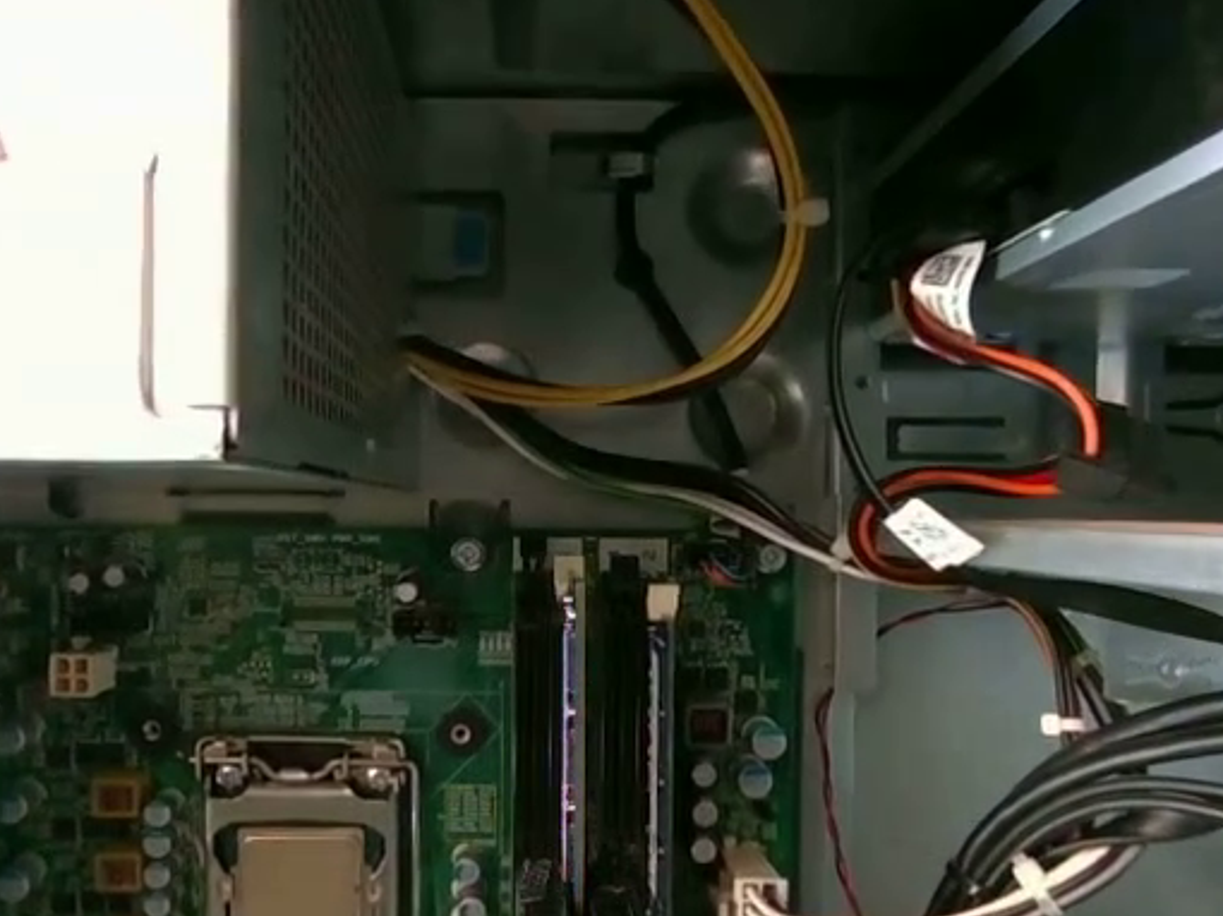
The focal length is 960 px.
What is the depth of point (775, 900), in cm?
20.8
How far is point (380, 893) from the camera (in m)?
0.225
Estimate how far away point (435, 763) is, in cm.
22.9
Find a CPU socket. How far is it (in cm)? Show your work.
Position in the image: (310, 816)
Endpoints: (206, 874), (407, 862)
Size in pixels = √((407 - 206)² + (874 - 862)²) = 201 px
Actual size ≈ 4.8 cm
Distance from the camera = focal length · actual size / size in pixels = 960 · 4.8 / 201 = 22.9 cm
